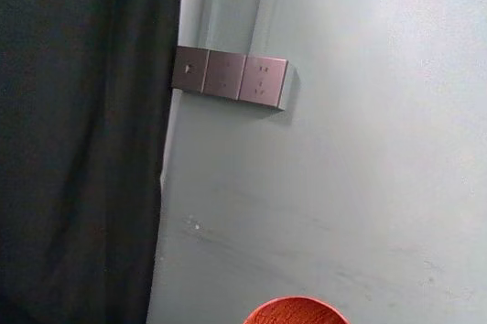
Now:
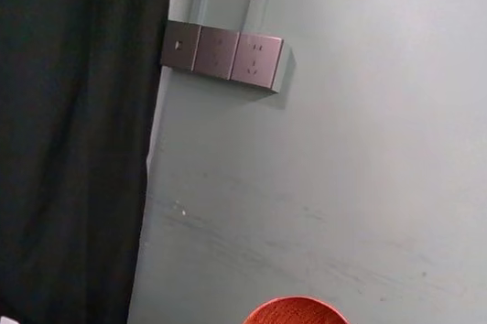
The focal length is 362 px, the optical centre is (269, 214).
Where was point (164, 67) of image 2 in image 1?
[175, 89]
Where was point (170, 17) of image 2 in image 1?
[180, 43]
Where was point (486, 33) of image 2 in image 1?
[480, 48]
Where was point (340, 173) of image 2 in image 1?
[346, 185]
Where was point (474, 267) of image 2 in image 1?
[479, 272]
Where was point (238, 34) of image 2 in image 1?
[245, 57]
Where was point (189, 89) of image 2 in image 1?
[198, 109]
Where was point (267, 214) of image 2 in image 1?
[277, 226]
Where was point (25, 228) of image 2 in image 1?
[48, 246]
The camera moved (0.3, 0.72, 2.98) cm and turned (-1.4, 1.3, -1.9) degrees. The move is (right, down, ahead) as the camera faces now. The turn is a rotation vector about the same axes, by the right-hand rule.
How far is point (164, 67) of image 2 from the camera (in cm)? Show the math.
In image 1: (175, 89)
Lens distortion: small
Corrected for the turn = (175, 89) rotated by (1.4, -1.3, 1.9) degrees = (170, 75)
Parallax in y = 75 - 67 = 8 px, too small to triangulate
Depth ≈ 76.8 cm
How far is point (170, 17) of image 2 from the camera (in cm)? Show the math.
In image 1: (180, 43)
Lens distortion: small
Corrected for the turn = (180, 43) rotated by (1.4, -1.3, 1.9) degrees = (176, 28)
Parallax in y = 28 - 17 = 11 px
Pixels from centre = 28 - 214 = -186 px
Depth = (focal length * move down - pixels from centre * move ahead) / parallax = (362 * 0.72 - (-186) * 2.98) / 11 = (260.64 - (-554.28)) / 11 = 814.92 / 11 = 74.1 cm
